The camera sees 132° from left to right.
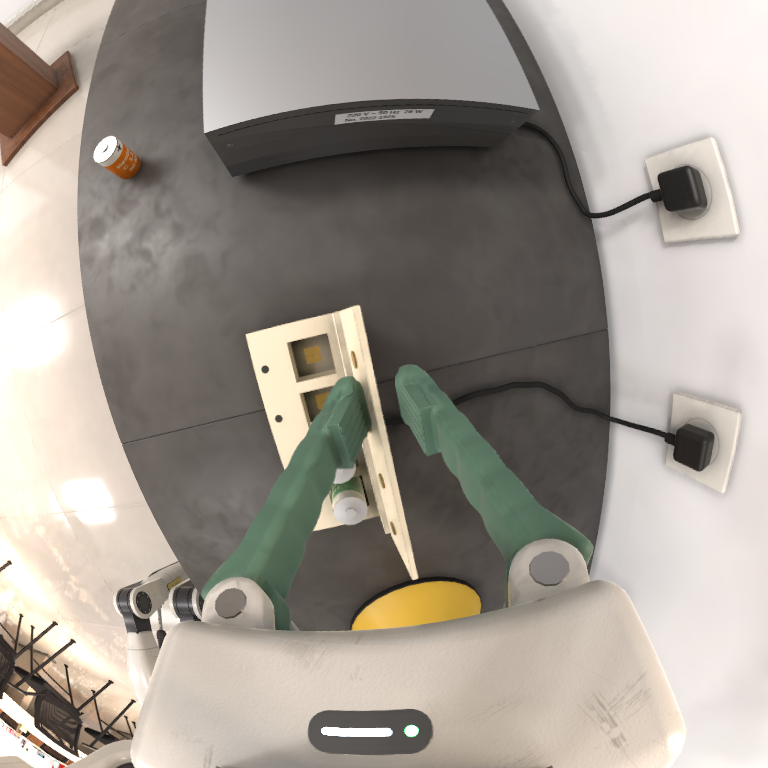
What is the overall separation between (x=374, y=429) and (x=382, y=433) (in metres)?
0.013

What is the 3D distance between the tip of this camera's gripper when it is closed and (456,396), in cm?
13.7

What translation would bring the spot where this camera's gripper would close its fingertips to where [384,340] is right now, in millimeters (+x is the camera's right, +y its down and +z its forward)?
(1, -44, 99)

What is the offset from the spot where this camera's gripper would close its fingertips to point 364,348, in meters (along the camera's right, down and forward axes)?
(-0.008, -0.024, -0.022)

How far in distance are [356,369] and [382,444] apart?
0.152ft

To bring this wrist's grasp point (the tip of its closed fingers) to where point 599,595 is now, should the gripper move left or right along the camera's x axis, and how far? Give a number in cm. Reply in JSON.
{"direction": "right", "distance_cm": 3.9}

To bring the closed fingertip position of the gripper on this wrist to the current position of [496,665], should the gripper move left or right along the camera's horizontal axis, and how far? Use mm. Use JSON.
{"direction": "right", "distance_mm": 18}

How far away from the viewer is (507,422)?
31.2 cm

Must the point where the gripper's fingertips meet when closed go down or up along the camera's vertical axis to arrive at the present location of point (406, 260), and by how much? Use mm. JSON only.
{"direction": "up", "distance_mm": 111}

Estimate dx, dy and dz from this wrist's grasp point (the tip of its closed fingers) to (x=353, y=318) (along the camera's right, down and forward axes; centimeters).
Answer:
(-1.4, -3.8, -2.4)

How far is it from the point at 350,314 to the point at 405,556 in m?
0.149

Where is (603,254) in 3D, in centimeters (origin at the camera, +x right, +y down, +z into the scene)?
(25.2, -14.9, 30.4)

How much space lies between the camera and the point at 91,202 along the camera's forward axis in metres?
0.197

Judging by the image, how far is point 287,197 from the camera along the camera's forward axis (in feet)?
0.779

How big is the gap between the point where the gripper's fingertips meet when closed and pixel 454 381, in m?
0.134

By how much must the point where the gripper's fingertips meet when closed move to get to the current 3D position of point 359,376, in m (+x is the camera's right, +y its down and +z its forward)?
(-0.013, -0.012, 0.004)

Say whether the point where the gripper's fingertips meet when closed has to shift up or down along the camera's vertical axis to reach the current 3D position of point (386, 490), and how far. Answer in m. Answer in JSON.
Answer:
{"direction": "down", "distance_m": 0.056}

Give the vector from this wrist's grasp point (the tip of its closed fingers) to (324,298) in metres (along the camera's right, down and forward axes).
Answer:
(-0.048, -0.077, 0.084)

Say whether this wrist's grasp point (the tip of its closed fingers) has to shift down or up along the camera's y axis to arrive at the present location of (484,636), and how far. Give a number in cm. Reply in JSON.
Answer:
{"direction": "down", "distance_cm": 3.4}

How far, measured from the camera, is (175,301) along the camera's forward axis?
237mm
